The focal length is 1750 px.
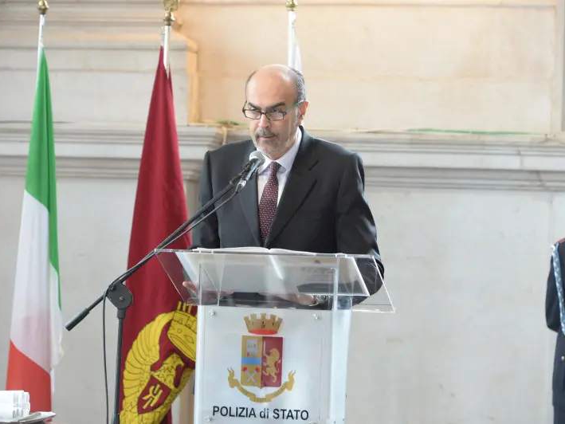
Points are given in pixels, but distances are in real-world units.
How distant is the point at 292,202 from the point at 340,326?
1018mm

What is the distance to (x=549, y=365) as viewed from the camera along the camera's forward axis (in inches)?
358

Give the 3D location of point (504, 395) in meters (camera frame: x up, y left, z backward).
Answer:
(-0.96, -1.16, -9.15)

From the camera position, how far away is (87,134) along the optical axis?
902cm

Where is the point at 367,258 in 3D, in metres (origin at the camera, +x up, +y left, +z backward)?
(-0.12, -0.23, -4.68)

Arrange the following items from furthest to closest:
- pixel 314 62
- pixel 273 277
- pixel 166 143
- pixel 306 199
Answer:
pixel 314 62, pixel 166 143, pixel 306 199, pixel 273 277

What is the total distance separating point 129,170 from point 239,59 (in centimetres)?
96

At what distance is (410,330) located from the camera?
363 inches

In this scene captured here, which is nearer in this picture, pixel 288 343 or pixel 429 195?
pixel 288 343

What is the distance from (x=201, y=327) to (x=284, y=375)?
0.94ft

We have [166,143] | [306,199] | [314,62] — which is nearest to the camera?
[306,199]

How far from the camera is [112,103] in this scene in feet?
30.2

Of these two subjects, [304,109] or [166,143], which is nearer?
[304,109]

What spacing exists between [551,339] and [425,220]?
896 millimetres

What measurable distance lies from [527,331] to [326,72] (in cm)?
176

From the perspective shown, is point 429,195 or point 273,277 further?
point 429,195

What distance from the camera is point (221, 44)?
9633 mm

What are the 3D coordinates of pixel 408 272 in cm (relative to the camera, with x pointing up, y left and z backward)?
(-32, -66, -920)

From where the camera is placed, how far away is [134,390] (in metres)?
7.59

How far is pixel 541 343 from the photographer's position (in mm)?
9111

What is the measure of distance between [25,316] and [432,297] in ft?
7.67

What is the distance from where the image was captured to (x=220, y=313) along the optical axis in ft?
16.4

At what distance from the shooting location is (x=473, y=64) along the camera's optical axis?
933 cm
